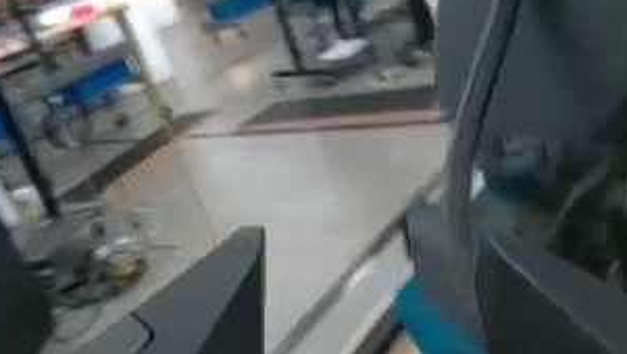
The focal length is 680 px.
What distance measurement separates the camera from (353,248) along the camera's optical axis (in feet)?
8.364

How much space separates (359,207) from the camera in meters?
2.847

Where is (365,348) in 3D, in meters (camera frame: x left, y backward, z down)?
(-0.044, -0.576, 0.143)

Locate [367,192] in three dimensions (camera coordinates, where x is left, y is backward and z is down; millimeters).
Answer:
(-235, -2954, 65)

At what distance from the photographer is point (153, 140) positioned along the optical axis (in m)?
4.677

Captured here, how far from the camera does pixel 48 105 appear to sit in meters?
3.800

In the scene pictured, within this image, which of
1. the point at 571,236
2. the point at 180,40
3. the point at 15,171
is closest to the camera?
the point at 571,236

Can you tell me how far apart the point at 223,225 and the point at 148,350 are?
3.069m

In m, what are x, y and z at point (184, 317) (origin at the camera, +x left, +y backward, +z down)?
(0.014, -0.074, 0.015)

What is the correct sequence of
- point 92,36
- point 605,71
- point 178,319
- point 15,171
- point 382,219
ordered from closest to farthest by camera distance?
point 178,319, point 605,71, point 382,219, point 15,171, point 92,36

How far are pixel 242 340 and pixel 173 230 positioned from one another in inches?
126.88

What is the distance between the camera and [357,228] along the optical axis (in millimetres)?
2678

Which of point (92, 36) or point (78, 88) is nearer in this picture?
point (78, 88)

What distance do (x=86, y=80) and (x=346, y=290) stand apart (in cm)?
277.4

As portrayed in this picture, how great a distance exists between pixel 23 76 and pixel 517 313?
12.359 ft

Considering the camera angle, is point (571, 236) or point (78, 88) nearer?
point (571, 236)

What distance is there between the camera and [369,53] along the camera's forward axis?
4812 millimetres

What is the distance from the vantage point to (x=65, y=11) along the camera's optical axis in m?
4.448

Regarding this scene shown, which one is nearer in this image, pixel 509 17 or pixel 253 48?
pixel 509 17

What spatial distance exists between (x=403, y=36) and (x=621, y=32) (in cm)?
468.9

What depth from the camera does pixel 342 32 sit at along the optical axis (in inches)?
196.96

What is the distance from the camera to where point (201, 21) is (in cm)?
589.0

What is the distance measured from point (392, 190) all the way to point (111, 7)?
2.662 m
